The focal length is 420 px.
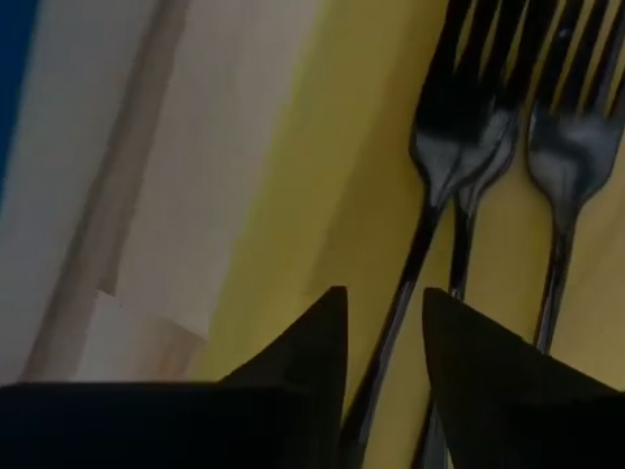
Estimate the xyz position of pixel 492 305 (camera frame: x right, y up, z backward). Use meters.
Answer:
(0.058, -0.023, -0.129)

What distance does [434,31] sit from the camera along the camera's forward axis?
115 mm

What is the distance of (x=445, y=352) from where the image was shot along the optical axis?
0.278 feet

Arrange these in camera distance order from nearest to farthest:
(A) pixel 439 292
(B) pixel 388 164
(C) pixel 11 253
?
1. (A) pixel 439 292
2. (B) pixel 388 164
3. (C) pixel 11 253

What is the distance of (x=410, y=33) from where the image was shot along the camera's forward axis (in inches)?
4.57

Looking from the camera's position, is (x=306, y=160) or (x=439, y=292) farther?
(x=306, y=160)

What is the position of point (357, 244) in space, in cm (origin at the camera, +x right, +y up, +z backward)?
(1.5, -0.3, -13.3)

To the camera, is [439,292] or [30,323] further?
[30,323]

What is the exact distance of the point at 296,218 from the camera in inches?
5.31

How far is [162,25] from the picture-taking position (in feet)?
0.421

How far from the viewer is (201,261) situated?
0.474 feet

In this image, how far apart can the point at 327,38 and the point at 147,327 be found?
113 mm

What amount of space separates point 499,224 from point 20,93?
0.153 meters

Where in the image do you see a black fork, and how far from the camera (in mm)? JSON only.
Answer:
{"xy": [386, 340], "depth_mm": 138}

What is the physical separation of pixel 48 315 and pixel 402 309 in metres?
0.126

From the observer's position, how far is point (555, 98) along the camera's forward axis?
0.108 meters

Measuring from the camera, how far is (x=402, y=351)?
13.8 cm

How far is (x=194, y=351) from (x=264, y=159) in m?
0.073
